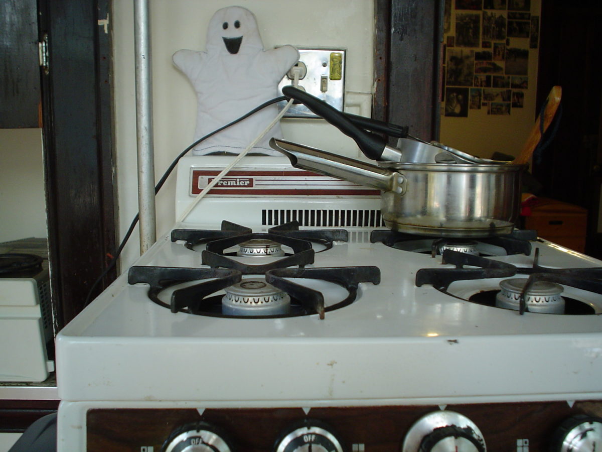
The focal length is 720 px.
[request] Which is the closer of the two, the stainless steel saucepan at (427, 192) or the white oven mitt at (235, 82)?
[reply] The stainless steel saucepan is nearer.
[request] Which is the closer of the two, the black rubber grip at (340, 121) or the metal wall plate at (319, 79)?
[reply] The black rubber grip is nearer.
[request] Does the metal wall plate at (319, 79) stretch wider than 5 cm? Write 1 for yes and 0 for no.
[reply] 1
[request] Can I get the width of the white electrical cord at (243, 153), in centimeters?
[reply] roughly 0.7 cm
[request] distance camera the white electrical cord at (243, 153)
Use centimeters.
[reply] It's 113.0 cm away.
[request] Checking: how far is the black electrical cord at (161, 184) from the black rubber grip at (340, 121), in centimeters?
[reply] About 36.8 cm.
